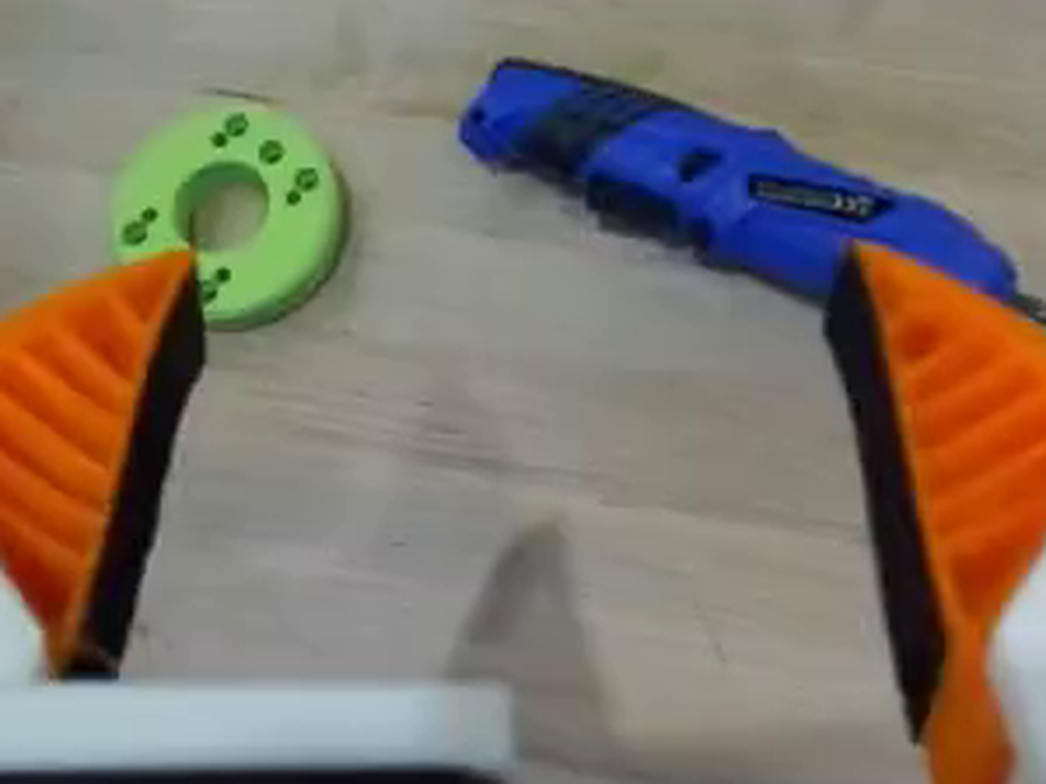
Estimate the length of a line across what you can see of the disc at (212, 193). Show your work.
True size ≈ 9.4 cm
Edge pixels: (142, 143), (330, 277)
Apparent size = √((330 − 142)² + (277 − 143)²) = 231 px
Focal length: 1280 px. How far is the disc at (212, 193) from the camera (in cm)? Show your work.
Distance = focal length × true size / apparent size = 1280 × 9.4 / 231 = 52.1 cm
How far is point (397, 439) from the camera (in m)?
0.473
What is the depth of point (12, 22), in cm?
56.0
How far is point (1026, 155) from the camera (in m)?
0.492
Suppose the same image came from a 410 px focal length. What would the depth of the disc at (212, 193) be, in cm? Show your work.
Distance = focal length × true size / apparent size = 410 × 9.4 / 231 = 16.7 cm
